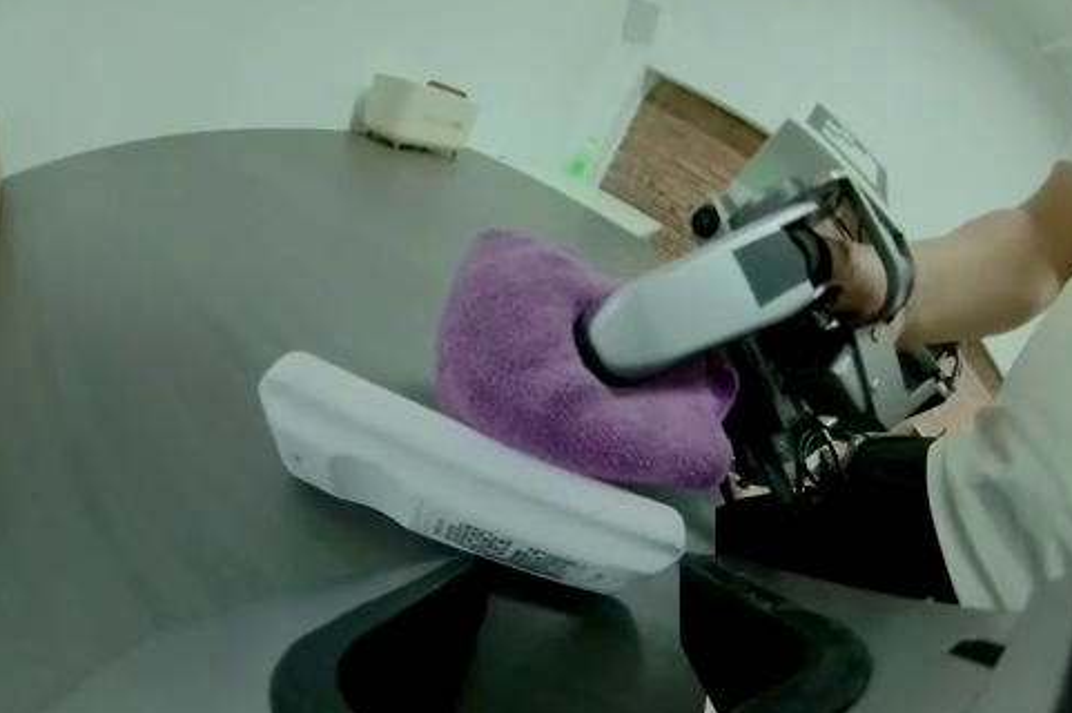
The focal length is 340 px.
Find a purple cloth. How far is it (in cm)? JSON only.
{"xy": [513, 377], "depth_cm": 9.9}
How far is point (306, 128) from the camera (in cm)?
42.5
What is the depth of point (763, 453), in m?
0.171
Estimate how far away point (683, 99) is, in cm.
119.9
